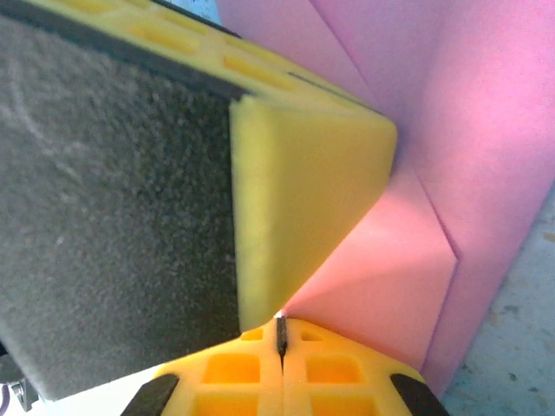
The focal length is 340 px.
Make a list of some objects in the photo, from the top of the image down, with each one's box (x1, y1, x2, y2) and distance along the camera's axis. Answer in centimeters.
1. pink folded paper: [219, 0, 555, 393], 5.8 cm
2. pink folded paper: [283, 163, 456, 368], 7.5 cm

